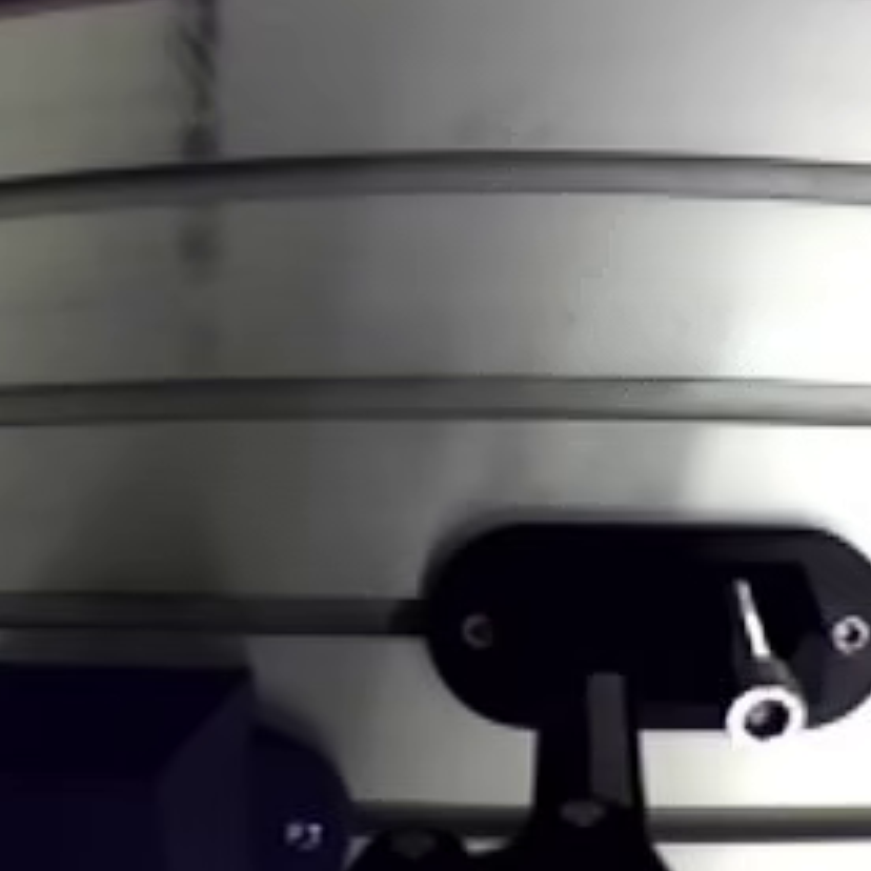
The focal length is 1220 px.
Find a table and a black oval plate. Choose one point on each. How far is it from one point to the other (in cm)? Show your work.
Table: at (818, 276), depth ≈ 25.7 cm
Black oval plate: at (569, 610), depth ≈ 25.7 cm
Offset across the image ≈ 9.2 cm
Depth offset = 25.7 − 25.7 = 0.0 cm
Straight-line distance = √(offset across the image² + depth offset²) = √(9.2² + 0.0²) = 9.2 cm
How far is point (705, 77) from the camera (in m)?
0.247
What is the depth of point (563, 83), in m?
0.247
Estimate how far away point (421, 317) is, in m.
0.259
